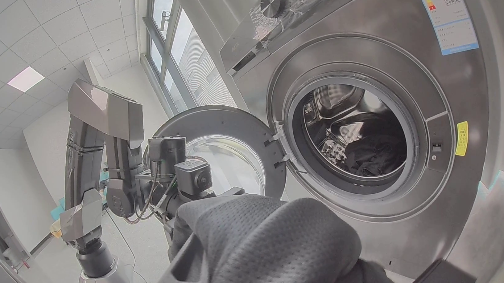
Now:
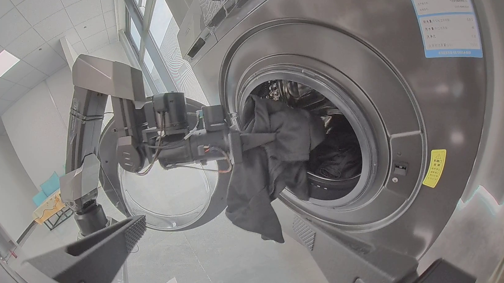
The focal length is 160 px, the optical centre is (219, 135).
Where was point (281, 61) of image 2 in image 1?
[335, 68]
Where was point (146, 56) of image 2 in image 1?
[167, 78]
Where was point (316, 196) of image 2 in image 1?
[362, 193]
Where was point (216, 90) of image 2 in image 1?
[263, 100]
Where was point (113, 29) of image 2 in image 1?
[135, 52]
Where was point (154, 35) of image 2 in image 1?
[175, 57]
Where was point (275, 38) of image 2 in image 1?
[329, 49]
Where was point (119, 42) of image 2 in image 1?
[140, 65]
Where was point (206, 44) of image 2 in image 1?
[256, 57]
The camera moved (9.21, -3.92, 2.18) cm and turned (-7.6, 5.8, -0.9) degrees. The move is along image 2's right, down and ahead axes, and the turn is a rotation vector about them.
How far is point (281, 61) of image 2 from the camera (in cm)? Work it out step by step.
Same point in image 1: (335, 68)
Lens distortion: too large to triangulate
Depth ≈ 22.0 cm
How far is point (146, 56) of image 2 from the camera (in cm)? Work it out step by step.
Same point in image 1: (167, 78)
Lens distortion: too large to triangulate
Depth ≈ 309.3 cm
